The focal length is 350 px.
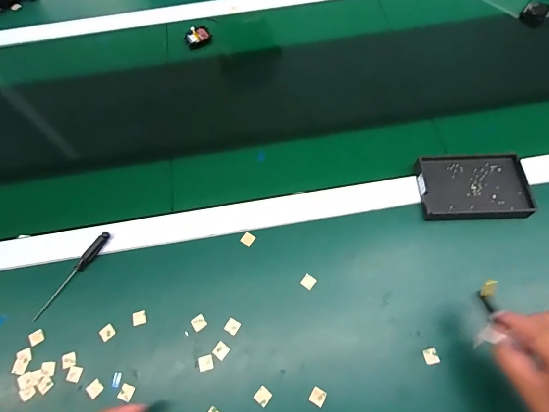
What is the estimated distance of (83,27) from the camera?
26.02 inches

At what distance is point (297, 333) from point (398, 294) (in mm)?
135

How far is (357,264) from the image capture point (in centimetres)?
45.5

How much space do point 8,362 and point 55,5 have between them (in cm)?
70.7

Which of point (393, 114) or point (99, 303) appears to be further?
point (393, 114)

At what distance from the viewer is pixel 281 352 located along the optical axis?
414 millimetres

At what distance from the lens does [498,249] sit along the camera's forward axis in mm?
457

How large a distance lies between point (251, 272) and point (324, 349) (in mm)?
127

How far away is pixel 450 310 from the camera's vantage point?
43.0cm

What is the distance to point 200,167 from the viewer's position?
52.7 cm

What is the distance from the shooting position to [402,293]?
1.441ft

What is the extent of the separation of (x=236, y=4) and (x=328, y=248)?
1.687ft

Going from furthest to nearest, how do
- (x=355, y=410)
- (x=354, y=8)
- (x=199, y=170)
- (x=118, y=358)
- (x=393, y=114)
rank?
(x=354, y=8) → (x=393, y=114) → (x=199, y=170) → (x=118, y=358) → (x=355, y=410)

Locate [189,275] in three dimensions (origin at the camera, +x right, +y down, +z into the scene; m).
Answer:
(-0.110, 0.090, 0.456)

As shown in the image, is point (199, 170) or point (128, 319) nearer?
point (128, 319)

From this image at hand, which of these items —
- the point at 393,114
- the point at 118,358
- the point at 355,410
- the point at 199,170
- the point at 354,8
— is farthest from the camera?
the point at 354,8

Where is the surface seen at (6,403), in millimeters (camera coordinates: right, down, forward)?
(-306, 225, 405)

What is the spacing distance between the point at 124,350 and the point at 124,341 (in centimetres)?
1.1

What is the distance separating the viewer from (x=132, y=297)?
44.6 cm

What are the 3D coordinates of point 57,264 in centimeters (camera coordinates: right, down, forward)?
(-28.9, 7.8, 46.9)

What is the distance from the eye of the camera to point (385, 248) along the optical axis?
462 mm

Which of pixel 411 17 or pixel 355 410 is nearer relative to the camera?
pixel 355 410

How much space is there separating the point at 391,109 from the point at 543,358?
43.6 centimetres
